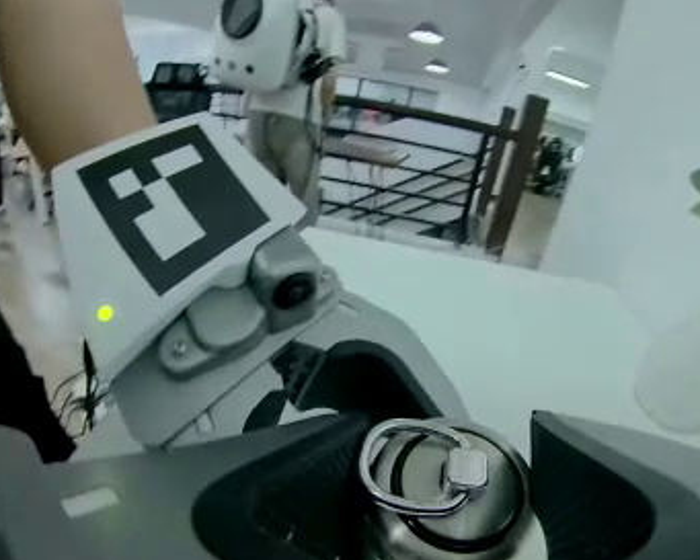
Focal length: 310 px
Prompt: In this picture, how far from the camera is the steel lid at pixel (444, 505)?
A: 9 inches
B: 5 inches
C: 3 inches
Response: C

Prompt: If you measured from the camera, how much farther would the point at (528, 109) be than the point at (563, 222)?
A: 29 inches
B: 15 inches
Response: A

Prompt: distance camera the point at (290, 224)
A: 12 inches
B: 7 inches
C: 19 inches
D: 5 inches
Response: D

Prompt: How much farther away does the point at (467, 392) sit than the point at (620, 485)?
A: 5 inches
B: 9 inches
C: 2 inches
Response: B

